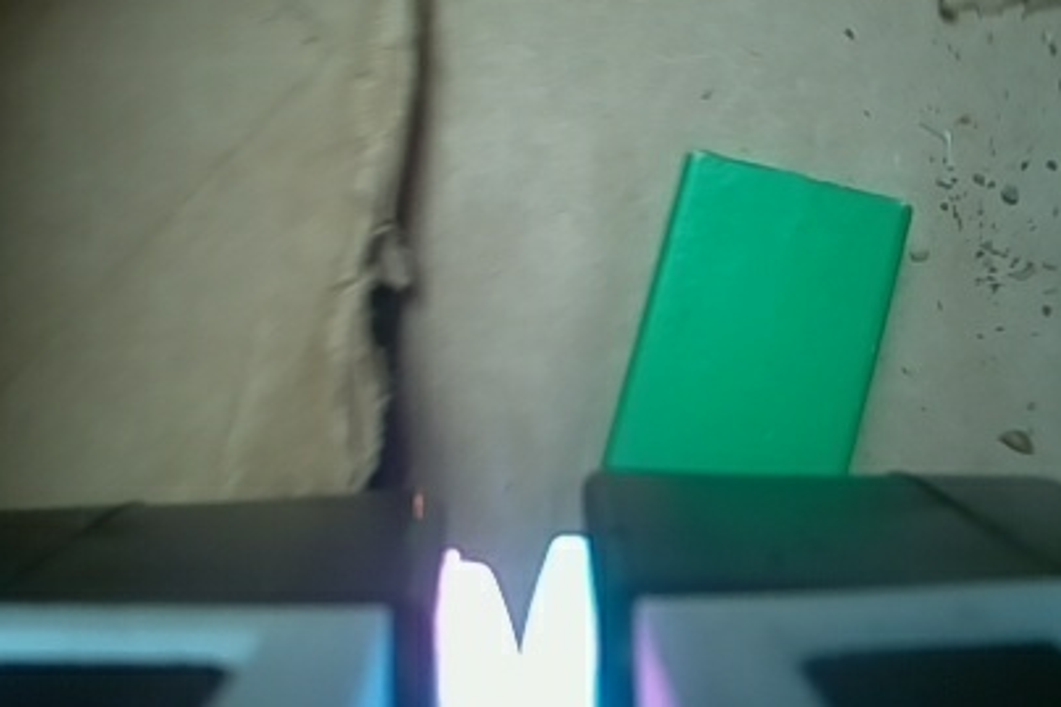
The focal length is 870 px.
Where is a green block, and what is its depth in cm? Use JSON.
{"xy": [776, 272], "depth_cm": 10.7}
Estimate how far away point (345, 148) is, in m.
0.129
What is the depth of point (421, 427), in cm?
12.1
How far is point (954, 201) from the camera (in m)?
0.113
